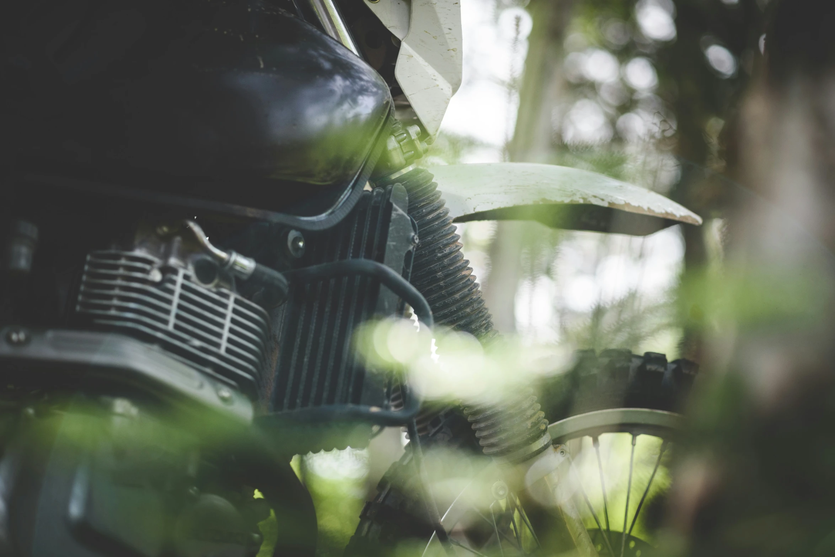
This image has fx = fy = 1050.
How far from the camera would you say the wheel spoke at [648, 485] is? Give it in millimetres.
About 1388mm
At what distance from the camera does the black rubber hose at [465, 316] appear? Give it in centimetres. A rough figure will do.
About 117cm
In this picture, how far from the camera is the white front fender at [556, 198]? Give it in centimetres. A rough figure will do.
About 123cm
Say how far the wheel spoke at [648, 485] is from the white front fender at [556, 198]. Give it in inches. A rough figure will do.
About 17in
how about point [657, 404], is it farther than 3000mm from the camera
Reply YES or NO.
NO
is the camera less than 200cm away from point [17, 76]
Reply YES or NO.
YES
